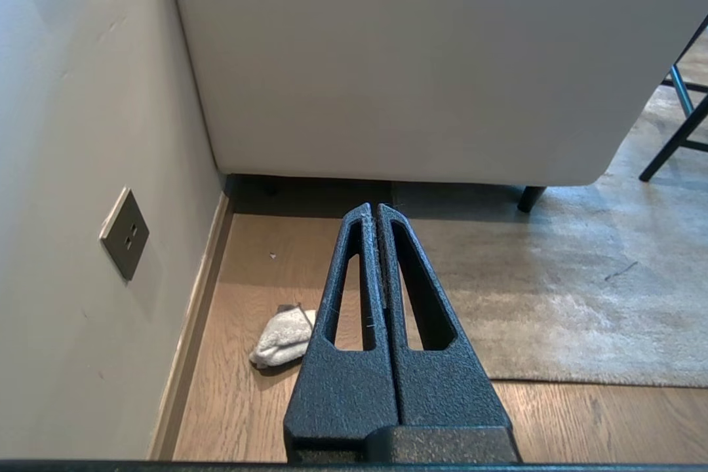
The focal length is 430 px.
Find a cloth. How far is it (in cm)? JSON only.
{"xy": [281, 337], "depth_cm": 75.4}
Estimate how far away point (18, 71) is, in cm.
34.1
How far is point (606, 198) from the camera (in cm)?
111.9
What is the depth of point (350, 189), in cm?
111.4
